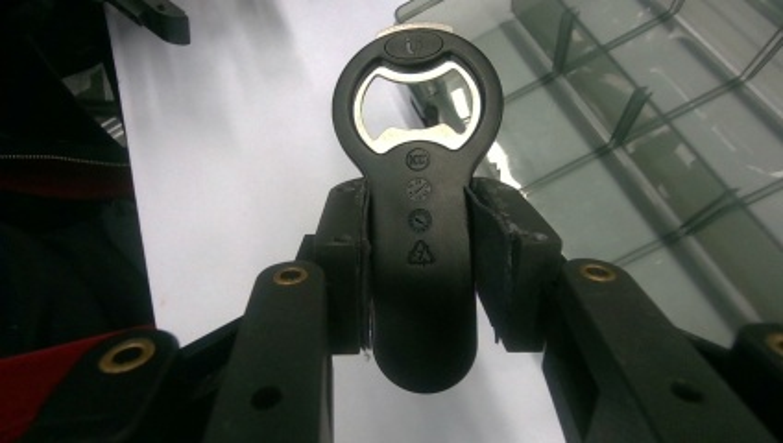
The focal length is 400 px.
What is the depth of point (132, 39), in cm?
30.4
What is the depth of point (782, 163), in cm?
16.6
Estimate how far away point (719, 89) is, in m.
0.181
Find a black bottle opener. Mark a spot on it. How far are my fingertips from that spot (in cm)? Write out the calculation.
Where the fingertips would meet: pixel (422, 252), depth: about 11.2 cm
Black bottle opener: pixel (416, 163), depth: about 9.4 cm
Forward = object depth - fingertip depth = 9.4 - 11.2 = -1.8 cm
Right of the fingertips: about -0.3 cm
Down from the fingertips: about -2.2 cm
Straight-line distance = sqrt(forward^2 + right^2 + down^2) = sqrt((-1.8)^2 + (-0.3)^2 + (-2.2)^2) = 2.9 cm
